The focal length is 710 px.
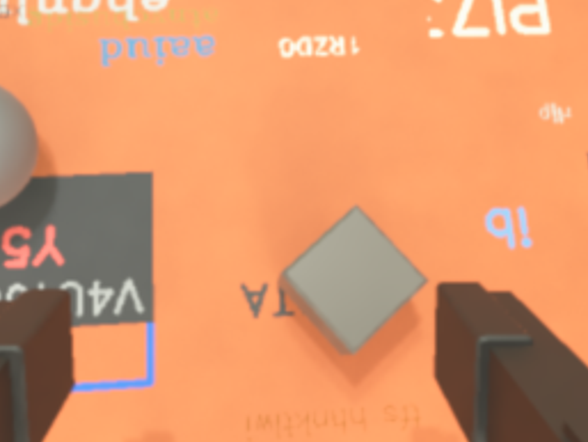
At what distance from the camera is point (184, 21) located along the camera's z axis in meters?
0.237

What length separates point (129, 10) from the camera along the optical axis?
0.237 meters

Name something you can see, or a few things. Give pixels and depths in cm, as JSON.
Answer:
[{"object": "block", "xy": [351, 280], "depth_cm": 19.5}]

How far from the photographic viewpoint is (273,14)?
24.0cm

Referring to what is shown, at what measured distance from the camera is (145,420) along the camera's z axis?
0.213 meters

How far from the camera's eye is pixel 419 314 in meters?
0.224
